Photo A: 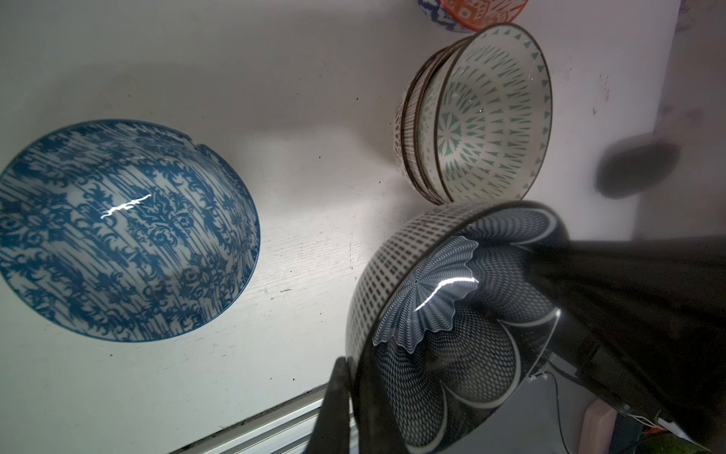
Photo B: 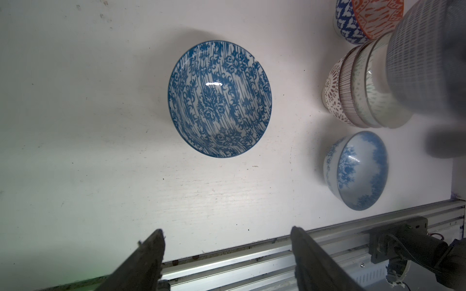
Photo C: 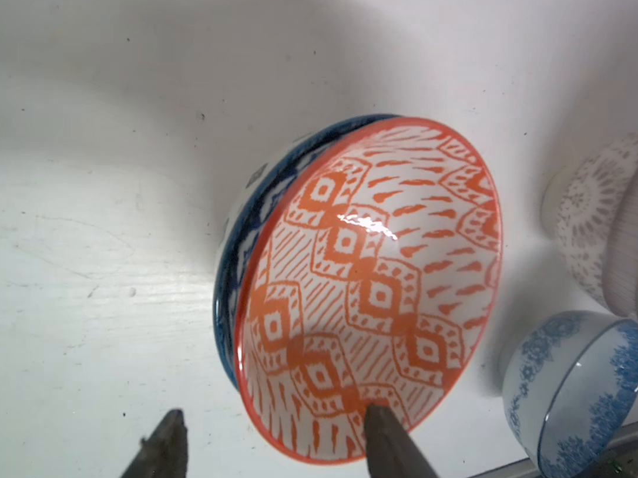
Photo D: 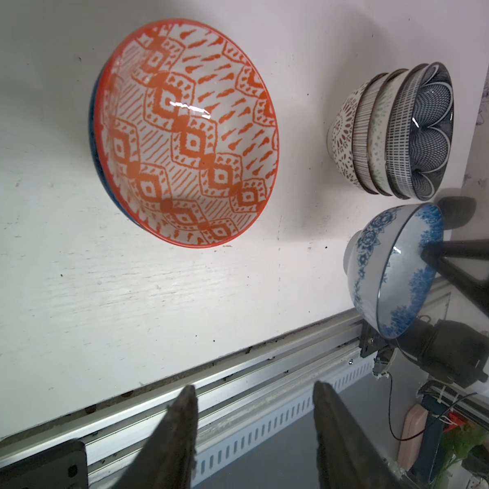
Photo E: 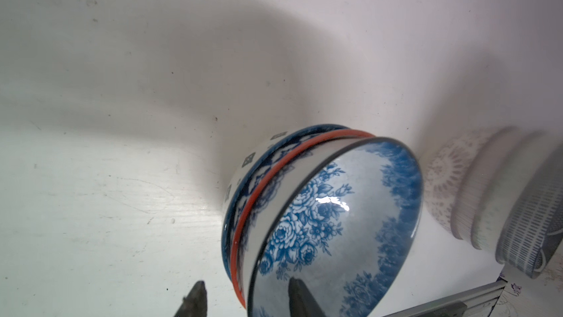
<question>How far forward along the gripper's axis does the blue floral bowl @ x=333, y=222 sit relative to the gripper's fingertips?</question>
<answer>It's 7.0 centimeters.</answer>
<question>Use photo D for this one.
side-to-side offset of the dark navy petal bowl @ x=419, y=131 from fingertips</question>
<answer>For the dark navy petal bowl @ x=419, y=131: 17.4 centimeters to the right.</answer>
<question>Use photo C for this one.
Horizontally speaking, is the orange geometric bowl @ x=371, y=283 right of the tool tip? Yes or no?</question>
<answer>Yes</answer>
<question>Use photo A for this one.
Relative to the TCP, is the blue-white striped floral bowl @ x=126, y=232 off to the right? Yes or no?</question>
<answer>No</answer>
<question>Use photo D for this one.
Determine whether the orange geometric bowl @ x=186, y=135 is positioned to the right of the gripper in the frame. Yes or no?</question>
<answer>No</answer>
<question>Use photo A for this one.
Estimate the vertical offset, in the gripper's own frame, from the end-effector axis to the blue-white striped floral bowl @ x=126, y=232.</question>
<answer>Looks like 0.6 centimeters up.</answer>
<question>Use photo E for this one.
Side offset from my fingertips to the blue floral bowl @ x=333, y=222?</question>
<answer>Maybe 6.2 centimeters to the right.</answer>
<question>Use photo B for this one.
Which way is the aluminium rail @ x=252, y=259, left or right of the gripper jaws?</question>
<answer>Looks like right.</answer>
